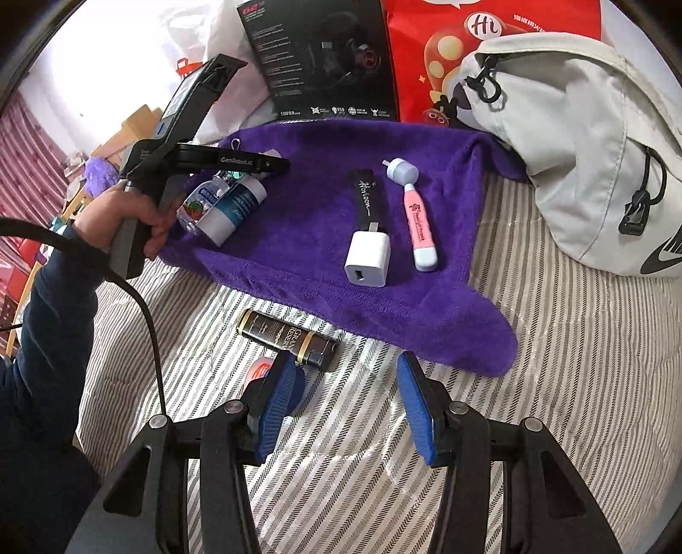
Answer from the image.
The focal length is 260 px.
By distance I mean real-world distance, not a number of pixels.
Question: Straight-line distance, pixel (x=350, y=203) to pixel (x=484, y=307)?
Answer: approximately 0.15 metres

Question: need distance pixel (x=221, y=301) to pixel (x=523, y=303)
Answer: approximately 0.25 metres

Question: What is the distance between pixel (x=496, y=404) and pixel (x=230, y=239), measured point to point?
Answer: approximately 0.27 metres

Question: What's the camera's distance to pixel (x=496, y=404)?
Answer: approximately 0.13 metres

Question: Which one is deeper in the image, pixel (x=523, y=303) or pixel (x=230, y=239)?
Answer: pixel (x=230, y=239)

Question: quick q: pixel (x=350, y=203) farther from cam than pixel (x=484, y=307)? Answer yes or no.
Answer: yes

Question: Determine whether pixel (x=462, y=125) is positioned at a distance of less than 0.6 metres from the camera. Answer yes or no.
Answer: yes

